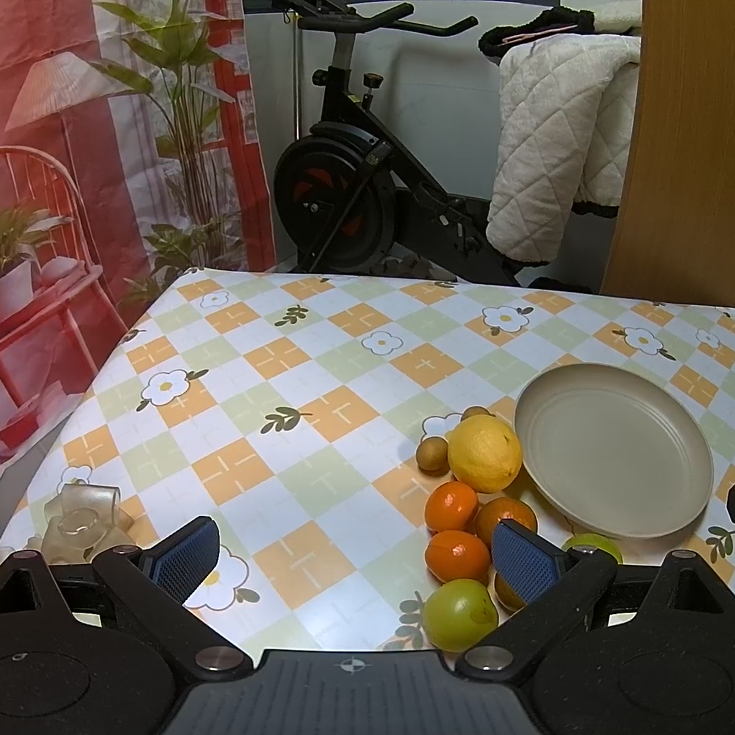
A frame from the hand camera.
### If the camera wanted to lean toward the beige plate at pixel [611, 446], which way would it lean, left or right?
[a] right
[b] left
[a] right

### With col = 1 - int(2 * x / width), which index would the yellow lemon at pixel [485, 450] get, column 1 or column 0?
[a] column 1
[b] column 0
[b] column 0

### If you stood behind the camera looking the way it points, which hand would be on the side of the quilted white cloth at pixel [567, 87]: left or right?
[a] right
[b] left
[a] right

